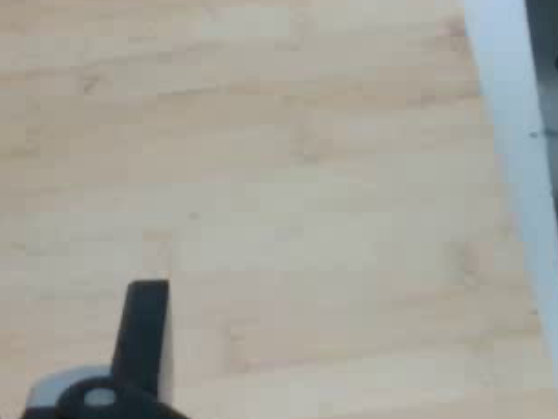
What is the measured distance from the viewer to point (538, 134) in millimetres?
554

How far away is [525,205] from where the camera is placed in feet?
1.766

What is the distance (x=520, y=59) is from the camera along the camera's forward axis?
22.54 inches

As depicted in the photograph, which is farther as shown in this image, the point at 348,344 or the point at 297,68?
the point at 297,68

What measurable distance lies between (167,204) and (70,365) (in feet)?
0.289

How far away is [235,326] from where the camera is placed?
1.637 ft

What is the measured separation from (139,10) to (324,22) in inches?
3.76

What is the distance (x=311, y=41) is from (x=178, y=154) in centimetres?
9.3

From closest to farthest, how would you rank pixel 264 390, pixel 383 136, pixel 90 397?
pixel 90 397 < pixel 264 390 < pixel 383 136

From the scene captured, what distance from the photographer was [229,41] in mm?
561

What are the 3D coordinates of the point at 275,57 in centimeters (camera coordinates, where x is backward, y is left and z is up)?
(-55.8, 0.2, 7.7)

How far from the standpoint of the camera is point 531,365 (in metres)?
0.497

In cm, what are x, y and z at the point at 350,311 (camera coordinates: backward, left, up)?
(-50.3, -3.2, -4.6)

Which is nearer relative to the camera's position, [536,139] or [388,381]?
[388,381]

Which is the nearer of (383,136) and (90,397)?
(90,397)

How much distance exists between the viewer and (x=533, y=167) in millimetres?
546

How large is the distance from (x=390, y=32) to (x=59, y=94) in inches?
6.73

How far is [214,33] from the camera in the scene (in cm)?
56.3

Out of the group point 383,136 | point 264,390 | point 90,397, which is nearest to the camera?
point 90,397

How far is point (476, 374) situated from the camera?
0.494 m

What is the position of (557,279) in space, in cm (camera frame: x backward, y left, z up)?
(-52.6, -13.0, -3.2)

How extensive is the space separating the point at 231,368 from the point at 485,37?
0.223m

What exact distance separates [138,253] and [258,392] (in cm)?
8.6
